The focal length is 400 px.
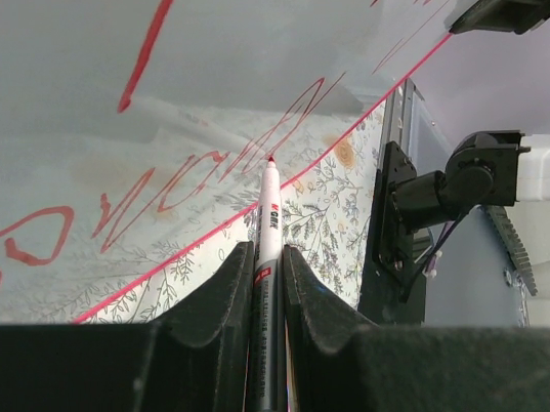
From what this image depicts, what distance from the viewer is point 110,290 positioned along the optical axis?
216 mm

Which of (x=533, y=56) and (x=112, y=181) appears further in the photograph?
(x=533, y=56)

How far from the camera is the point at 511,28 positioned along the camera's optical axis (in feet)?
0.953

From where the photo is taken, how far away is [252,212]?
316 mm

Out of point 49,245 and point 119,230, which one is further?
point 119,230

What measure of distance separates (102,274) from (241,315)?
9.4 cm

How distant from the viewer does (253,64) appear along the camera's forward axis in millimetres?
87

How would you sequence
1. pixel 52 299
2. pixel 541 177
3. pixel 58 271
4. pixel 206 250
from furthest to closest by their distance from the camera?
pixel 541 177 > pixel 206 250 > pixel 52 299 > pixel 58 271

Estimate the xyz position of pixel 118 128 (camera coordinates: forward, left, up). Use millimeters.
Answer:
(70, 27, 13)

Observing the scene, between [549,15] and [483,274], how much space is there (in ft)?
1.670

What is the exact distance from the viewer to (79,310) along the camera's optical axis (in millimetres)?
204

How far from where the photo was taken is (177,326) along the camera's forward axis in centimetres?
7.3

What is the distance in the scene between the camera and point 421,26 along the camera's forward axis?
18.1 cm

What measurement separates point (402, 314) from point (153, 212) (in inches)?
15.00

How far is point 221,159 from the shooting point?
0.134 metres

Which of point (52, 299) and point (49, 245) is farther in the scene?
point (52, 299)

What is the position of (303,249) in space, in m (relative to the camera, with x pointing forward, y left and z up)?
(0.351, -0.025, -0.038)

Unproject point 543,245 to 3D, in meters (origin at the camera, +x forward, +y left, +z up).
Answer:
(0.949, -0.638, -0.094)

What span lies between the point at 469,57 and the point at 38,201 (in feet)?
2.326

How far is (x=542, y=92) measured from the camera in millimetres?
648

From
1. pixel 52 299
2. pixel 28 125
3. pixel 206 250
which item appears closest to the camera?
pixel 28 125

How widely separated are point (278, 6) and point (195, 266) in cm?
21.2

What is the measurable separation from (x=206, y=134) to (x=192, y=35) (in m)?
0.043
